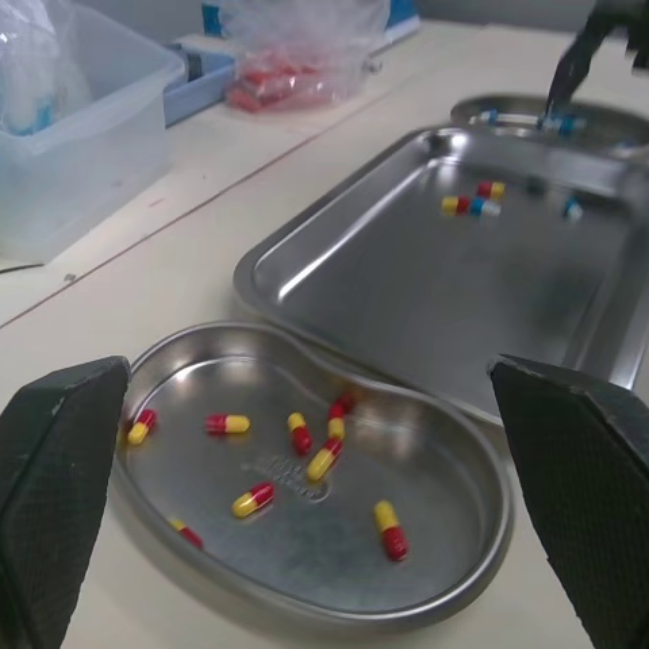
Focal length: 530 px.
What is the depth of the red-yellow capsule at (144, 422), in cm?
25.1
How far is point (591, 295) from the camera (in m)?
0.312
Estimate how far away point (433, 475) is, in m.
0.223
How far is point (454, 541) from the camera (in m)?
0.199
